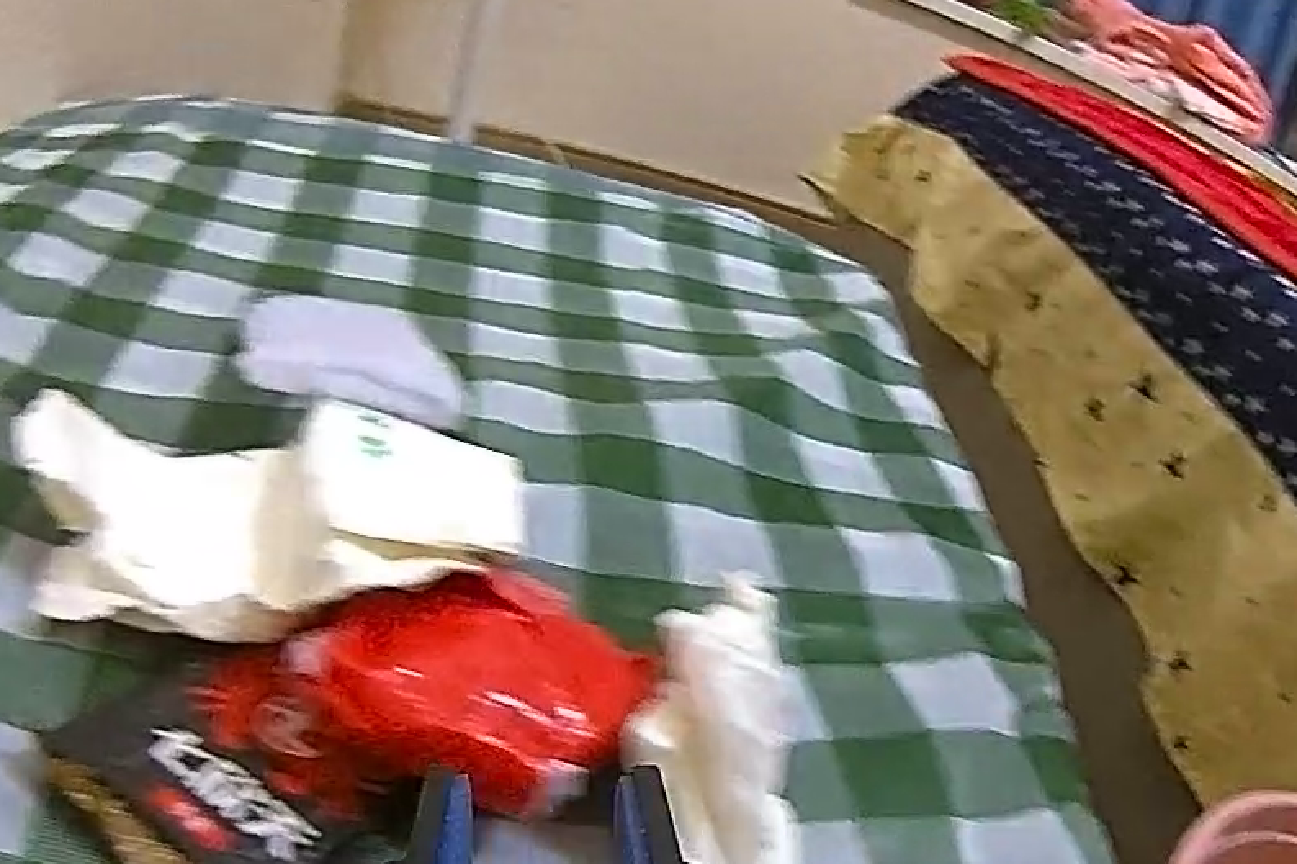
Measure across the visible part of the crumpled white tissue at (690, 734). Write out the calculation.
Actual size ≈ 3.4 cm
Edge pixels: (624, 736), (790, 731)
Size in the image = √((790 − 624)² + (736 − 731)²) = 166 px
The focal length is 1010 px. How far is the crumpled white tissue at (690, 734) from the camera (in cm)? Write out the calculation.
Depth = focal length × actual size ÷ size in the image = 1010 × 3.4 ÷ 166 = 20.7 cm
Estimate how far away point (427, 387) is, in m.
0.290
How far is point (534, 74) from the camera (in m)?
1.418
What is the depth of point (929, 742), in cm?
24.8
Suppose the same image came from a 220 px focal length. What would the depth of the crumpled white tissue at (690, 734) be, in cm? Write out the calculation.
Depth = focal length × actual size ÷ size in the image = 220 × 3.4 ÷ 166 = 4.5 cm
